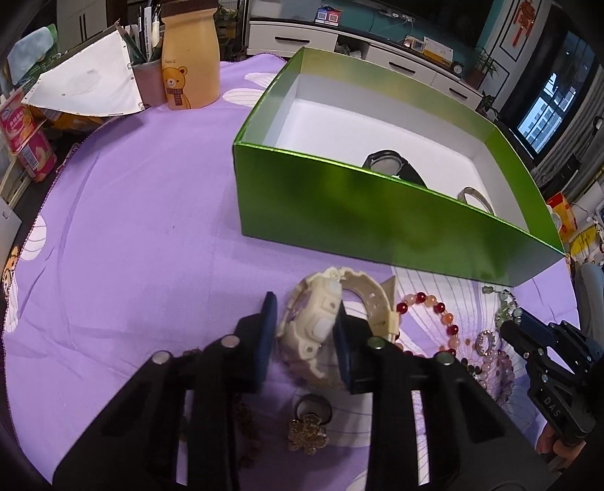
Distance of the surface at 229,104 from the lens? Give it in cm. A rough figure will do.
23
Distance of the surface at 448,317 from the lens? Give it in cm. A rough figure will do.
14
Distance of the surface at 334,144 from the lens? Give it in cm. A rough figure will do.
21
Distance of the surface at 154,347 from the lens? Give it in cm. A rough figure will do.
10
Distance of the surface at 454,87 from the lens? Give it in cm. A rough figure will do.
133
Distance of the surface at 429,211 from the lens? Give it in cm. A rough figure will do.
10
